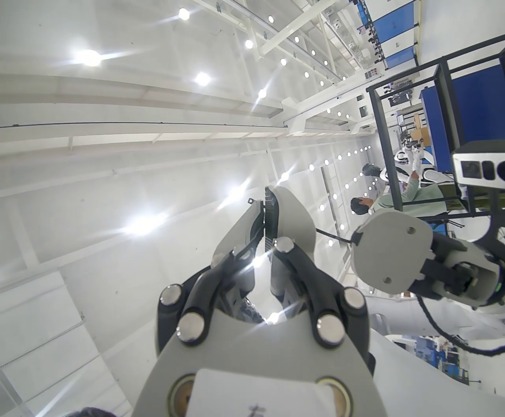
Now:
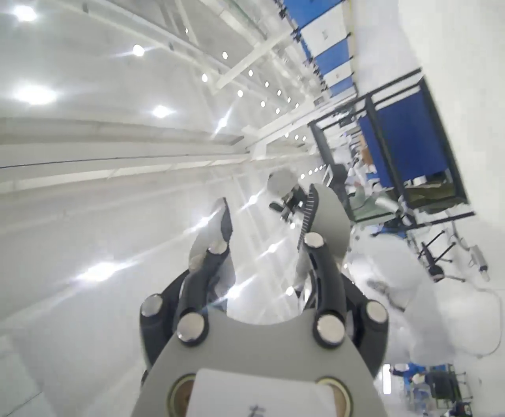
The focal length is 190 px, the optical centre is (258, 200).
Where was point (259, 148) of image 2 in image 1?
[297, 123]
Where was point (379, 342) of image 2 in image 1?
on the gripper
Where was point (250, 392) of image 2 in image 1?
on the gripper
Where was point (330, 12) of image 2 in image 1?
out of view
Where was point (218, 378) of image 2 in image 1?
on the gripper
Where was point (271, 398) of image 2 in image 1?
on the gripper
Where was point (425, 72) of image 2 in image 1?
out of view
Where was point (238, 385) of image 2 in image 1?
on the gripper
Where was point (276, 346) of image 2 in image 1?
on the gripper
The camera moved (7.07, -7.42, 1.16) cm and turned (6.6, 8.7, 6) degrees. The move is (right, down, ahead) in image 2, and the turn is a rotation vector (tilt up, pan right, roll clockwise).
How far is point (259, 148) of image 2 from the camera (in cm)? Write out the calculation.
In image 1: (297, 123)
Lens distortion: small
Corrected for the turn = (297, 123) rotated by (-6.6, -8.7, -6) degrees = (260, 146)
Parallax in y = 146 - 148 = -2 px, too small to triangulate
Estimated depth ~ 633.2 cm
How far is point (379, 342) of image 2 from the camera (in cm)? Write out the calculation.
In image 1: it moves with the camera, so can't triangulate
Estimated depth ~ 5.9 cm
